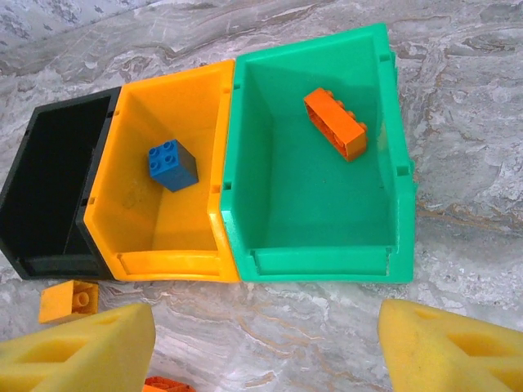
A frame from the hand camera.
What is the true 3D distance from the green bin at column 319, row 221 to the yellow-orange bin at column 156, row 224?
Approx. 0.164 m.
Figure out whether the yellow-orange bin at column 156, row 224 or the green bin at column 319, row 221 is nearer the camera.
The green bin.
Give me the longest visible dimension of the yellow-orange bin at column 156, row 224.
Approx. 0.182 m.
